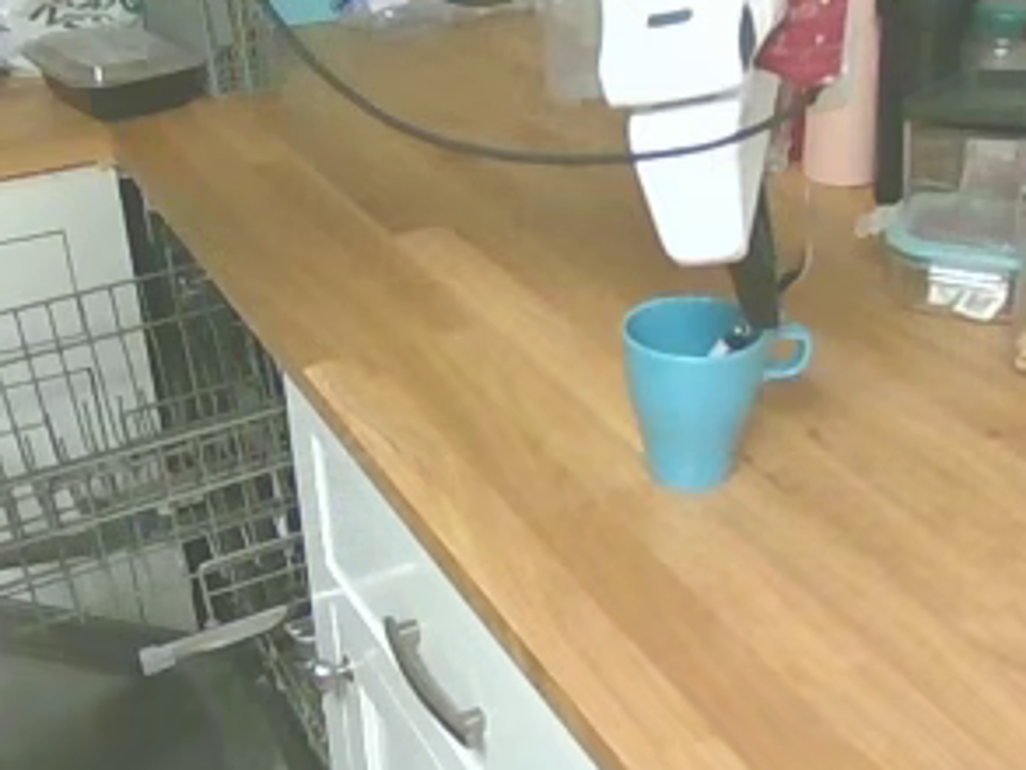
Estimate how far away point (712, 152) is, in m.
0.610
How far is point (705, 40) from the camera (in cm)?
60.1
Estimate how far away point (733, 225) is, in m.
0.626
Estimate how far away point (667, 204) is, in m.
0.628
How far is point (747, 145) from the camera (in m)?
0.670
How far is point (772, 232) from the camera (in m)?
0.746
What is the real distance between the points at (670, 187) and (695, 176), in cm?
1.3
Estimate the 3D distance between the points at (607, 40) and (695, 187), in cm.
7.9
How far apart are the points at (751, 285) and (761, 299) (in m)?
0.012
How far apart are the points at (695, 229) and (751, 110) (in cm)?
9.1
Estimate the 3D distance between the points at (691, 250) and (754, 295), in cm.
12.3
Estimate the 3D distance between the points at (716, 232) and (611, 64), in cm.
8.9
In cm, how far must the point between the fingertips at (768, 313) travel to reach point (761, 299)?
2.1
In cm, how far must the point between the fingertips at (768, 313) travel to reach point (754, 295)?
2.4
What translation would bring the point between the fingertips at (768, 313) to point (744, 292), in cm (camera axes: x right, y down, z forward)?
-1.6, -1.0, -2.1
